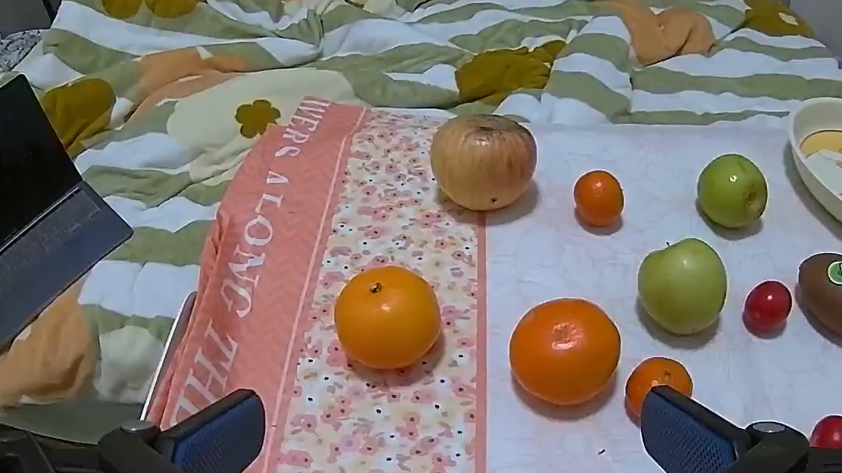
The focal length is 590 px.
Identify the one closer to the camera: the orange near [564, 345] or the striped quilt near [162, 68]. the orange
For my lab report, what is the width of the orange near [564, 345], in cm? 5.7 cm
